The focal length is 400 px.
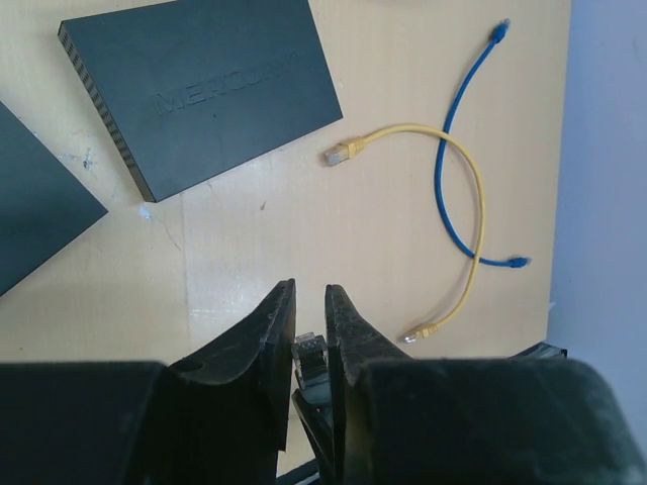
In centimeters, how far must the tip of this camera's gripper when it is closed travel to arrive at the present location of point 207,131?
14.4

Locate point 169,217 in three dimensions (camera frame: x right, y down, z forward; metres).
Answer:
(-0.103, -0.020, 0.258)

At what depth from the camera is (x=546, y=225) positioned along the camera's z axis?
613 millimetres

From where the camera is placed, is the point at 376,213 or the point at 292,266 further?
the point at 376,213

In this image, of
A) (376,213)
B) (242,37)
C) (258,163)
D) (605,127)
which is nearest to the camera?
(242,37)

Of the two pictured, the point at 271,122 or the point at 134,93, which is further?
the point at 271,122

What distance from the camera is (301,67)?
0.279 m

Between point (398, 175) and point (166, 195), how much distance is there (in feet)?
0.763

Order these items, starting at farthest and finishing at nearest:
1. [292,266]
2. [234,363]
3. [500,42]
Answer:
1. [500,42]
2. [292,266]
3. [234,363]

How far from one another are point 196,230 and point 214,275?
0.113 ft

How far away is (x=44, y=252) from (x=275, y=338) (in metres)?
0.168

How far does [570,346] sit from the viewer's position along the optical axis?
673mm

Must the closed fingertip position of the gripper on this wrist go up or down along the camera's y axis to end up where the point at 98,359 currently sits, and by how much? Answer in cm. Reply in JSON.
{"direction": "down", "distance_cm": 5.2}

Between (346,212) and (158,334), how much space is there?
18.1cm

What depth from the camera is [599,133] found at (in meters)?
0.598

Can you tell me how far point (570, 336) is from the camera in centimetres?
67.1

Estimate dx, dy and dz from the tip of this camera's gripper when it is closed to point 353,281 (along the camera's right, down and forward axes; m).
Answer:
(0.031, 0.014, 0.217)

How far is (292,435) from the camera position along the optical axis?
0.341 meters

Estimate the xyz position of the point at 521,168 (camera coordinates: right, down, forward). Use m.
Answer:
(0.269, -0.110, 0.542)

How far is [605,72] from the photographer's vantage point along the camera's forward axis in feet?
1.915

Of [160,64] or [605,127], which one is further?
[605,127]

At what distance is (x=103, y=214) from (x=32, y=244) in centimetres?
3.5

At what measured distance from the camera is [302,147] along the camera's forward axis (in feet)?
1.037

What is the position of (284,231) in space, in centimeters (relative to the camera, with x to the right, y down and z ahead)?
(-3.3, -1.3, 31.4)

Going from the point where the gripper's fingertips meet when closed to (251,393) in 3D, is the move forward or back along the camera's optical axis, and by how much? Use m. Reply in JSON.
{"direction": "back", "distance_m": 0.086}

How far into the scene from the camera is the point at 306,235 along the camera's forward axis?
0.328m

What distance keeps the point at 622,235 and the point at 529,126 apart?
0.231 m
